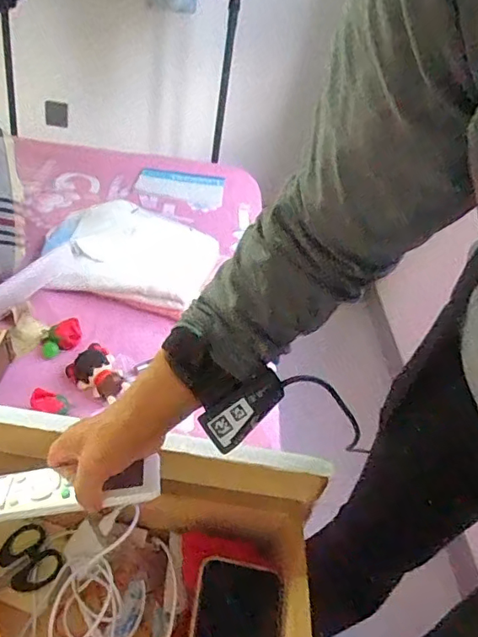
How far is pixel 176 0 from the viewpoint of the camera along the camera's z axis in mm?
1384

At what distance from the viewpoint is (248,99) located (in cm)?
186.2

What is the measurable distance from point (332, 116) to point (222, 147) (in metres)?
1.654

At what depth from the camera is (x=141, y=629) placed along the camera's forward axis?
1.483 feet

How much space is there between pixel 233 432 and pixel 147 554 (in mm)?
204

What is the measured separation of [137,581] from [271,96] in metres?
1.812

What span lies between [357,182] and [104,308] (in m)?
0.586

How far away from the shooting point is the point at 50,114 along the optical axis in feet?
6.206

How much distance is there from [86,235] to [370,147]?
71.8 centimetres

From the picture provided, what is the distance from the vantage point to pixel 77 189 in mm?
1125

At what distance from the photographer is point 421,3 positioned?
211mm

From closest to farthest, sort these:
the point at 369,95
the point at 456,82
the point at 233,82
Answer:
the point at 456,82, the point at 369,95, the point at 233,82

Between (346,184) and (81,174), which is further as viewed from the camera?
(81,174)

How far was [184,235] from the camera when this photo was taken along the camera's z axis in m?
0.984

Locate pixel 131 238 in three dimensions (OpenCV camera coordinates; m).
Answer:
(-0.202, -0.141, 0.919)

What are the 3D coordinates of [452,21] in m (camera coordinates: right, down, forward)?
(0.073, -0.105, 0.209)

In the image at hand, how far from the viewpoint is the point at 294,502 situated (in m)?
0.496

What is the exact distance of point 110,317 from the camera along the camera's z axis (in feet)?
2.596

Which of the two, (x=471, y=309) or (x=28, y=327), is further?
(x=28, y=327)

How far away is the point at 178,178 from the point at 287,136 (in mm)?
942

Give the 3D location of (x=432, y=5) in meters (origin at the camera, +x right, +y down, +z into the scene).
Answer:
(0.067, -0.111, 0.209)

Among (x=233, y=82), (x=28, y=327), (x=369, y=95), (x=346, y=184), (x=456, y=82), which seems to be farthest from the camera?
(x=233, y=82)

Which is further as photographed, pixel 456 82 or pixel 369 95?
pixel 369 95
